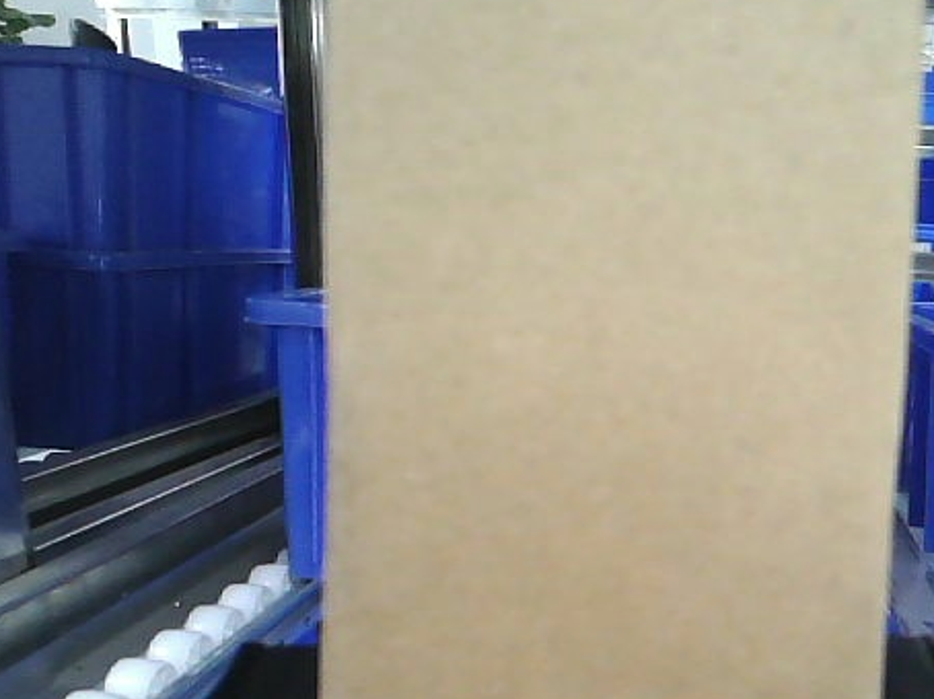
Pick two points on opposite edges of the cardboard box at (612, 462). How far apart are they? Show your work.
Physical size ~ 4.6 cm
Endpoints: (329, 460), (895, 464)
Size in the image = sqrt((895 - 329)**2 + (464 - 460)**2) = 566 px
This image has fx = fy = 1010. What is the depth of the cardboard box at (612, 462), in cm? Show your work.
Distance = focal length * physical size / size in the image = 1010 * 4.6 / 566 = 8.2 cm
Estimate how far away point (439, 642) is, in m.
0.085
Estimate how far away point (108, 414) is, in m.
0.852
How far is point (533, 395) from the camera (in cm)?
7.8
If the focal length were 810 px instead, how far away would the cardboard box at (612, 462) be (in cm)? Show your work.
Distance = focal length * physical size / size in the image = 810 * 4.6 / 566 = 6.6 cm
